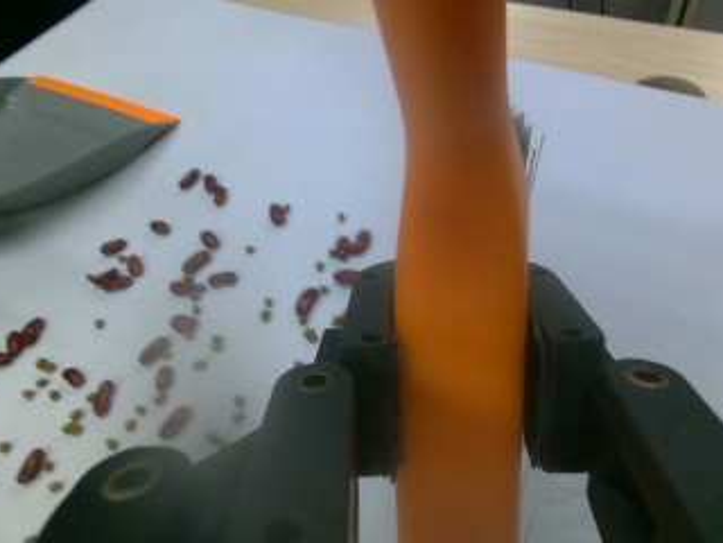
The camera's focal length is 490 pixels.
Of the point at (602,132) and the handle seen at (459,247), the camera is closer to the handle seen at (459,247).
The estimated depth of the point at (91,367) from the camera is 10 inches.
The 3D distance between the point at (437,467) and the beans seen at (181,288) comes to 9 inches.
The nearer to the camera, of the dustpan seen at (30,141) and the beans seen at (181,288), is the beans.
